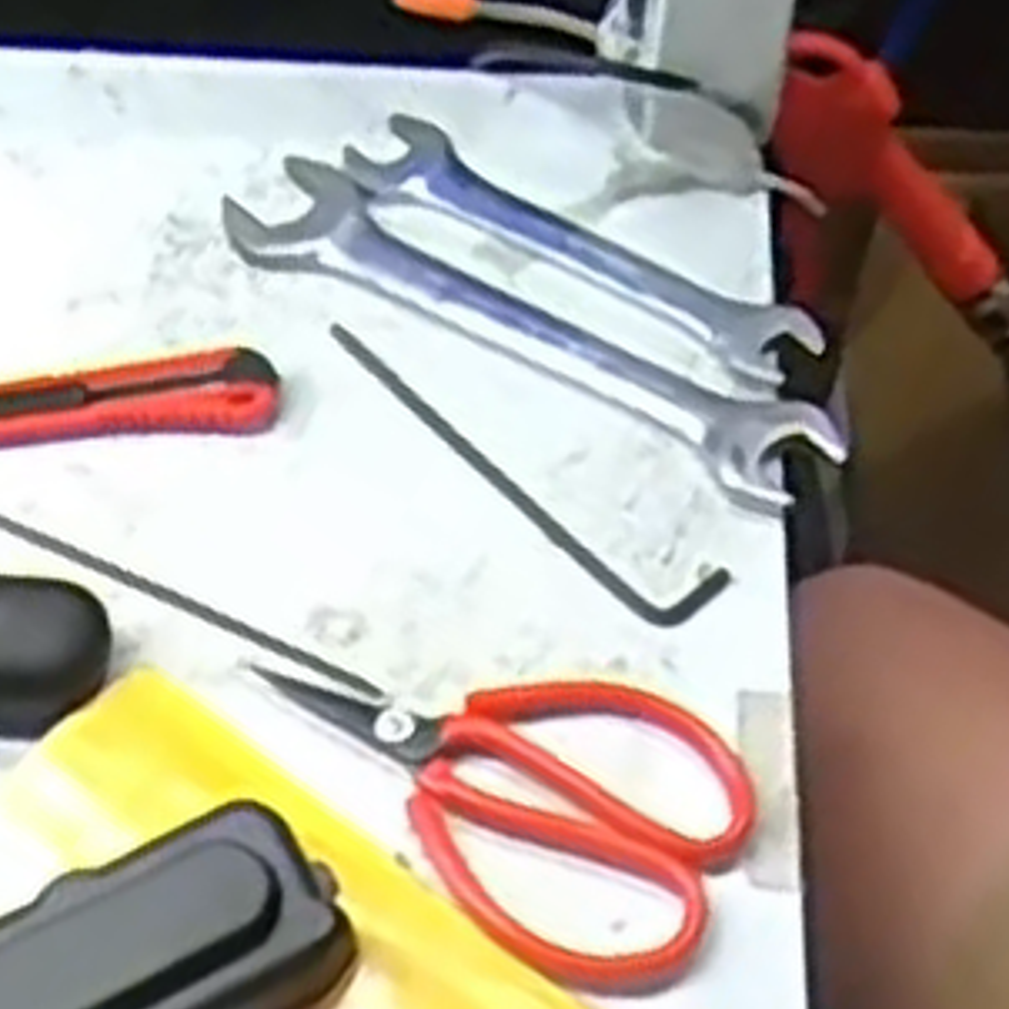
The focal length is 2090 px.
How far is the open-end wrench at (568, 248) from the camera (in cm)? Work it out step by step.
Edges: (348, 147), (779, 366)
True size across the line of sight ≈ 14.8 cm
Apparent size = √((779 − 348)² + (366 − 147)²) = 483 px
Depth = focal length × true size / apparent size = 2090 × 14.8 / 483 = 64.0 cm
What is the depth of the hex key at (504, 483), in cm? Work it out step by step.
Edges: (329, 333), (729, 588)
True size across the line of sight ≈ 13.5 cm
Apparent size = √((729 − 329)² + (588 − 333)²) = 474 px
Depth = focal length × true size / apparent size = 2090 × 13.5 / 474 = 59.5 cm
